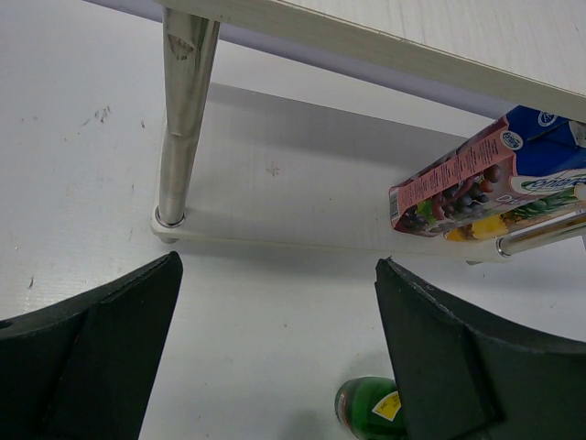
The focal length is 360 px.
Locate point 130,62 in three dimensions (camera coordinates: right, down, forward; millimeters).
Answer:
(-219, -216, 482)

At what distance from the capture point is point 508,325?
0.265 feet

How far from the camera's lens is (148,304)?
0.384 feet

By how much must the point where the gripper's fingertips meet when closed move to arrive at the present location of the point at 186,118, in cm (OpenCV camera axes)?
(-5.3, -7.5, 4.9)

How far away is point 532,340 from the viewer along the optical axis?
0.07 meters

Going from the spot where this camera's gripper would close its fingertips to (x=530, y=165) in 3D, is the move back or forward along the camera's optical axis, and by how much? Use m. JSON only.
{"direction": "forward", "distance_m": 0.144}

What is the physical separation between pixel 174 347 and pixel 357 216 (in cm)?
26.1

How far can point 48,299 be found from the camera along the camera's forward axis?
0.37m

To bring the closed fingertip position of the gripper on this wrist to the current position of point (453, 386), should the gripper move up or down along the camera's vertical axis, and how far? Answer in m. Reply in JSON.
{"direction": "down", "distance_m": 0.019}

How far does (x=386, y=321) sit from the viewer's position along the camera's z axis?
0.13 metres

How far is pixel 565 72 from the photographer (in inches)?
6.93

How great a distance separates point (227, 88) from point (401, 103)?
334mm

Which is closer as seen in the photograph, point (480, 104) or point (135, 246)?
point (135, 246)

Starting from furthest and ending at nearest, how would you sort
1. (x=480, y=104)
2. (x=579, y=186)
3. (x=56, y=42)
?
(x=480, y=104) > (x=56, y=42) > (x=579, y=186)

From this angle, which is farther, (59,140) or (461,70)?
(59,140)

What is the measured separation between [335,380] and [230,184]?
26.9cm

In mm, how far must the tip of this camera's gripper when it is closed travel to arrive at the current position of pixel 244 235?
246

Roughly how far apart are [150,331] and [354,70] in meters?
0.59

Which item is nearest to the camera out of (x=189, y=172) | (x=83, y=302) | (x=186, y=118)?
(x=83, y=302)

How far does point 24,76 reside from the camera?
1.409ft

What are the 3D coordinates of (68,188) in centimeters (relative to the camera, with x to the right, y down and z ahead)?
(-25.6, -3.9, 40.6)

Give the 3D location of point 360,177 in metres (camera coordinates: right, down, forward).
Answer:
(0.090, -0.059, 0.468)

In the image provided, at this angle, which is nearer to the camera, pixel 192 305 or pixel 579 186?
pixel 579 186

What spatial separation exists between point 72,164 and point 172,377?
0.27m

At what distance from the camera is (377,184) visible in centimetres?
47.3

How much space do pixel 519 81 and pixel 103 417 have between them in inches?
8.06

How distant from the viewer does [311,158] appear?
0.45 metres
